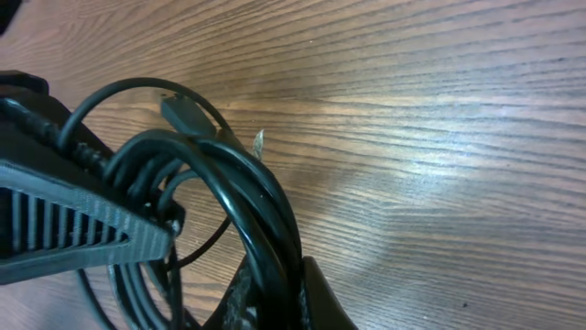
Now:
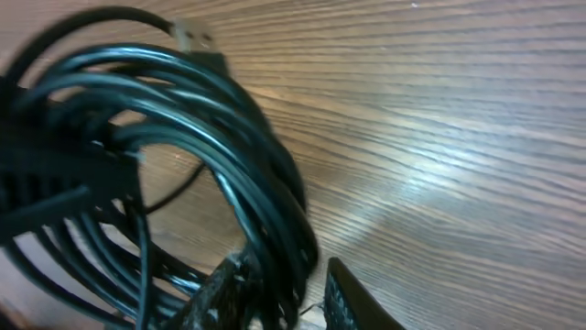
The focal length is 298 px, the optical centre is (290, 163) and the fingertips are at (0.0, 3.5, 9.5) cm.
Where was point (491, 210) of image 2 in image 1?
[433, 183]
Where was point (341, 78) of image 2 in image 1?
[278, 77]
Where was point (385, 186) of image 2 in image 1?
[331, 177]
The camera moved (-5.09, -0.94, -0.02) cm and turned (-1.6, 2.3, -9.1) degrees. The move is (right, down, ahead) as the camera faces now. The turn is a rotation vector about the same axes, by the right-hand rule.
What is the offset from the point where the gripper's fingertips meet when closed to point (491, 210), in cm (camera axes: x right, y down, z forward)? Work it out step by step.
In image 1: (433, 183)
Lens distortion: small
Corrected for the turn = (433, 183) rotated by (1.6, -2.3, 9.1) degrees = (414, 195)
Shift in x = 414 - 491 = -77 px
Pixels from centre = 414 - 290 = 124 px
Depth = (focal length · move right - pixels from centre · move ahead) / shift = (298 · (-5.09) - 124 · (-0.02)) / (-77) = (-1516.82 - (-2.48)) / (-77) = -1514.34 / (-77) = 19.7 cm
Right of the camera = (x - centre x) · depth / focal length = (491 - 290) · 19.7 / 298 = 13.3 cm
Down from the camera = (y - centre y) · depth / focal length = (210 - 163) · 19.7 / 298 = 3.1 cm
From the fingertips = (right, down, depth) - fingertips = (13.3, 3.1, 19.7) - (0.0, 3.5, 9.5) = (13.3, -0.4, 10.2) cm
If I closed now, would that point be between the fingertips? no
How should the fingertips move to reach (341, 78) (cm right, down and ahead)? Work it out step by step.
In image 1: (278, 77)
Lens distortion: small
Corrected for the turn = (278, 77) rotated by (1.6, -2.3, 9.1) degrees = (280, 66)
Shift in x = 280 - 341 = -61 px
Pixels from centre = 280 - 290 = -10 px
Depth = (focal length · move right - pixels from centre · move ahead) / shift = (298 · (-5.09) - (-10) · (-0.02)) / (-61) = (-1516.82 - 0.2) / (-61) = -1517.02 / (-61) = 24.9 cm
Right of the camera = (x - centre x) · depth / focal length = (341 - 290) · 24.9 / 298 = 4.3 cm
Down from the camera = (y - centre y) · depth / focal length = (78 - 163) · 24.9 / 298 = -7.1 cm
From the fingertips = (right, down, depth) - fingertips = (4.3, -7.1, 24.9) - (0.0, 3.5, 9.5) = (4.3, -10.6, 15.4) cm
If I closed now, would that point be between the fingertips? no
